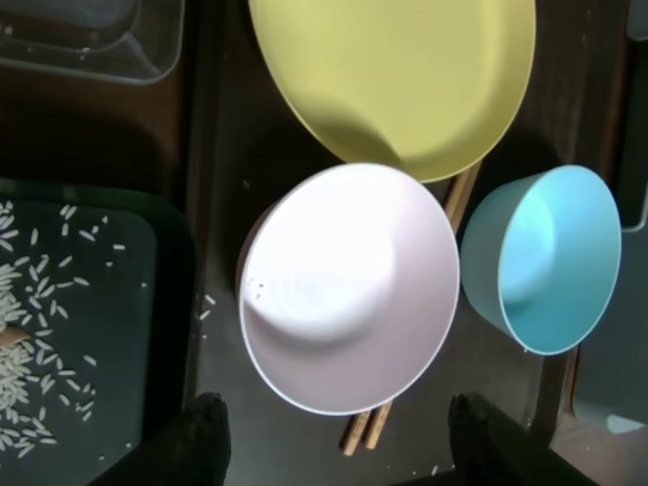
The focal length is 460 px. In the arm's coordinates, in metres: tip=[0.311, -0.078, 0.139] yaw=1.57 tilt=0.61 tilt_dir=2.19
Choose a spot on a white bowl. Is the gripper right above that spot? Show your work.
White bowl: pixel (350, 282)
Going straight down, the gripper lands at: (205, 308)
Offset right in the picture ~ 0.090 m
Offset up in the picture ~ -0.002 m
Picture right, in the arm's axes = (cos(yaw), sin(yaw)) = (cos(1.57), sin(1.57)) = (0.001, 1.000)
Picture up, in the arm's axes = (-sin(yaw), cos(yaw)) = (-1.000, 0.001)
Move = offset right * picture right + offset up * picture up = 0.090 * (0.001, 1.000) + (-0.002) * (-1.000, 0.001) = (0.002, 0.090) m
Target = tip + move = (0.311, -0.078) + (0.002, 0.090) = (0.313, 0.012) m
Length of the move = sqrt(0.002**2 + 0.090**2) = 0.090 m
Lined up (within 0.02 m)? 0.090 >= 0.02, so no
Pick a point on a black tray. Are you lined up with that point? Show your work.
Black tray: pixel (127, 324)
Going straight down, the gripper lands at: (205, 308)
Offset right in the picture ~ -0.026 m
Offset up in the picture ~ -0.013 m
Picture right, in the arm's axes = (cos(yaw), sin(yaw)) = (cos(1.57), sin(1.57)) = (0.001, 1.000)
Picture up, in the arm's axes = (-sin(yaw), cos(yaw)) = (-1.000, 0.001)
Move = offset right * picture right + offset up * picture up = -0.026 * (0.001, 1.000) + (-0.013) * (-1.000, 0.001) = (0.013, -0.026) m
Target = tip + move = (0.311, -0.078) + (0.013, -0.026) = (0.324, -0.104) m
Length of the move = sqrt(0.013**2 + (-0.026)**2) = 0.029 m
Lined up (within 0.02 m)? 0.029 >= 0.02, so no
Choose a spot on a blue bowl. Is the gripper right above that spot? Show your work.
Blue bowl: pixel (540, 247)
Going straight down, the gripper lands at: (205, 308)
Offset right in the picture ~ 0.249 m
Offset up in the picture ~ 0.013 m
Picture right, in the arm's axes = (cos(yaw), sin(yaw)) = (cos(1.57), sin(1.57)) = (0.001, 1.000)
Picture up, in the arm's axes = (-sin(yaw), cos(yaw)) = (-1.000, 0.001)
Move = offset right * picture right + offset up * picture up = 0.249 * (0.001, 1.000) + 0.013 * (-1.000, 0.001) = (-0.013, 0.249) m
Target = tip + move = (0.311, -0.078) + (-0.013, 0.249) = (0.298, 0.171) m
Length of the move = sqrt((-0.013)**2 + 0.249**2) = 0.249 m
Lined up (within 0.02 m)? 0.249 >= 0.02, so no
